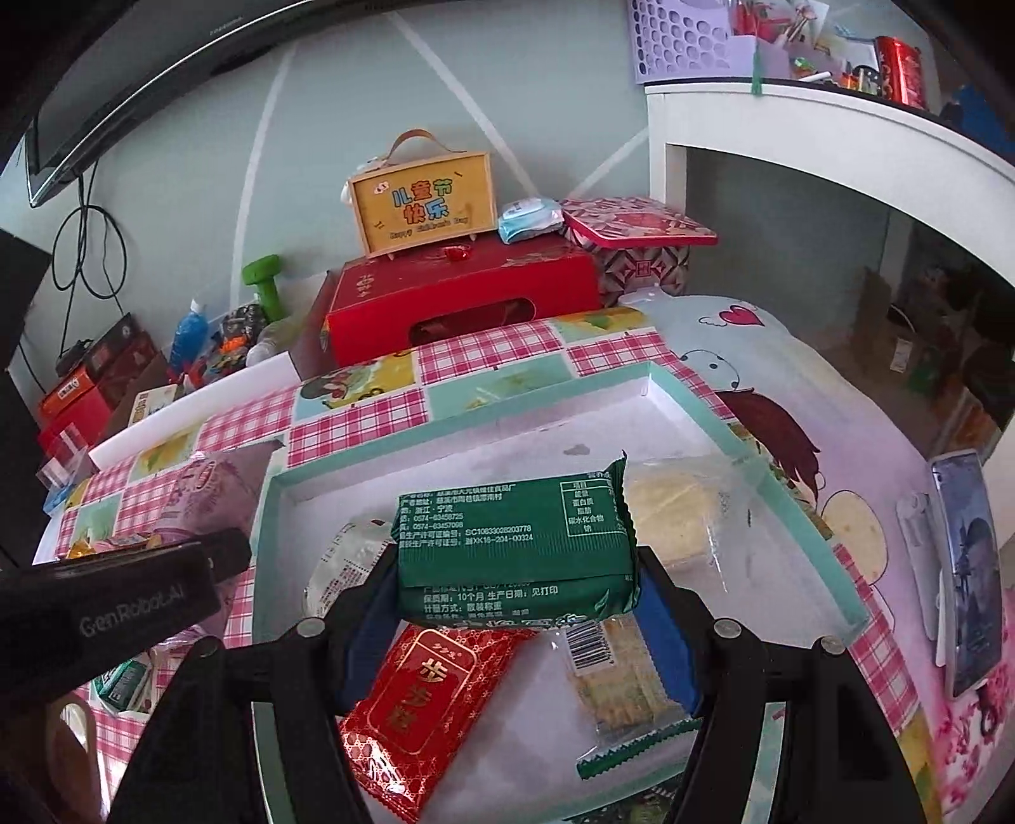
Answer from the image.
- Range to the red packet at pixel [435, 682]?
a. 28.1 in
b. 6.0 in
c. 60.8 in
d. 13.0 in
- b.
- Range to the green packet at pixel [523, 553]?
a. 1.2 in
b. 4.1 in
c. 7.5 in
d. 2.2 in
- b.
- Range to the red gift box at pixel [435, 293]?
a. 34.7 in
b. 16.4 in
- b.
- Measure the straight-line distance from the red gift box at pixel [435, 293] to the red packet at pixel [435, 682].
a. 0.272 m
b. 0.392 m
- b.
